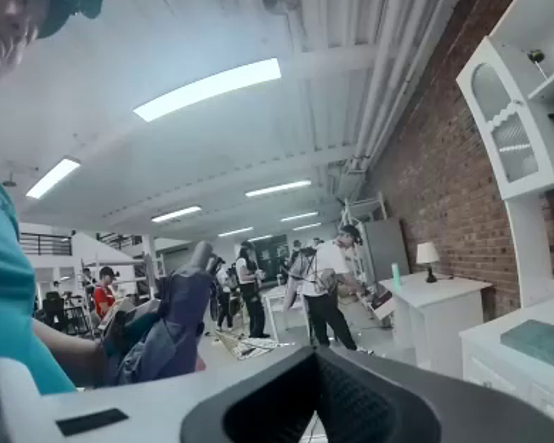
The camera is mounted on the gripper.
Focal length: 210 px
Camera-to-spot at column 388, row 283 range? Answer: 1.99 metres.
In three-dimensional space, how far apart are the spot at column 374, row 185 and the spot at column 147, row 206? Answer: 4.48 metres.
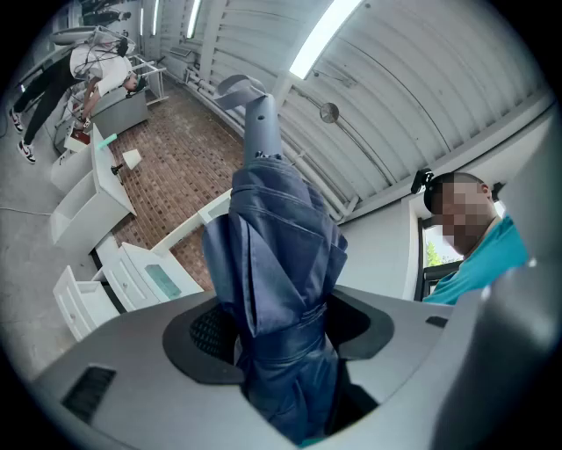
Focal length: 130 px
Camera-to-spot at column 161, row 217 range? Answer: 1.11 metres.
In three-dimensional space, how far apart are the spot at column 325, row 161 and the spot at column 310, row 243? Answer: 1.93 metres.
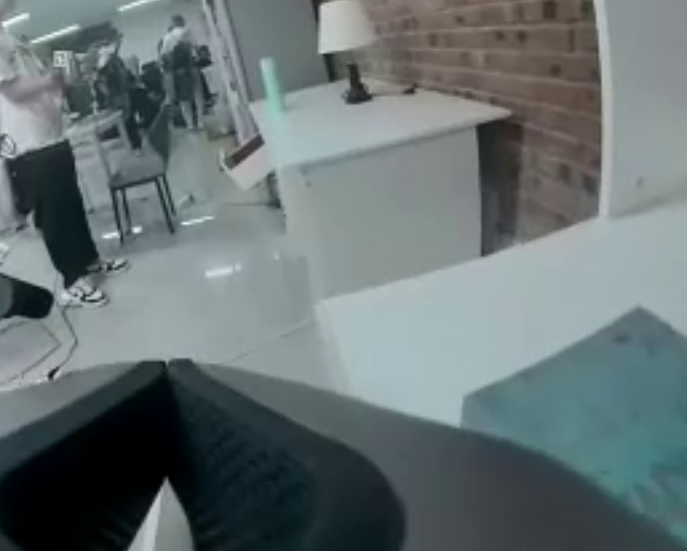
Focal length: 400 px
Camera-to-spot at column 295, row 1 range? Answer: 1.97 metres.
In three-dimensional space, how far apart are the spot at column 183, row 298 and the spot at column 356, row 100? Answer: 1.17 metres.
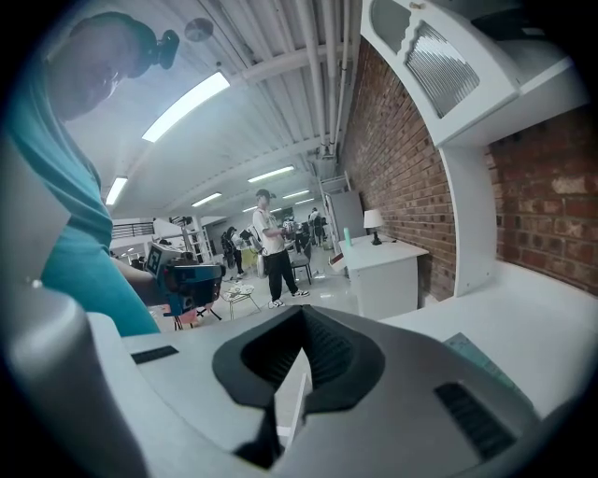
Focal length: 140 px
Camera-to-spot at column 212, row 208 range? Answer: 4.55 metres.
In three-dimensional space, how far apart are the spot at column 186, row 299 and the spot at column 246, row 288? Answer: 1.63 metres.
